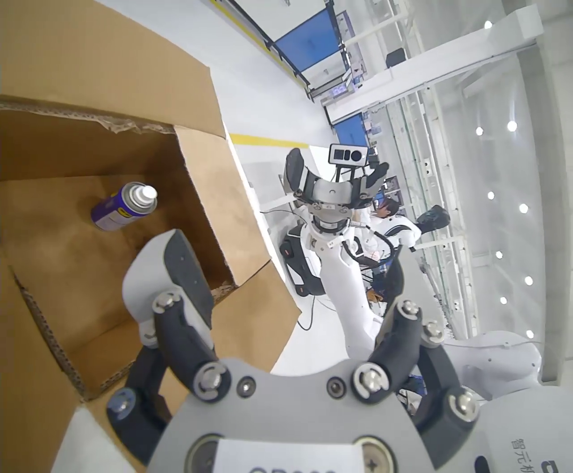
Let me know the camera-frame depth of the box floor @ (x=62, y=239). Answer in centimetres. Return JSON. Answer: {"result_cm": 26.0}
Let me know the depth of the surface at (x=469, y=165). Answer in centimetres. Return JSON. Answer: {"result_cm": 541.2}
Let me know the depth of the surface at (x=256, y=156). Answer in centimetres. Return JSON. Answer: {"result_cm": 213.0}
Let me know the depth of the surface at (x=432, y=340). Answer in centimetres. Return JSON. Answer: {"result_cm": 7.5}
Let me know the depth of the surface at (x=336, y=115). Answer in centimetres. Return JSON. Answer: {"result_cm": 541.7}
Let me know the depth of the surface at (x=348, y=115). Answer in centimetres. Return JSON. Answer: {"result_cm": 544.6}
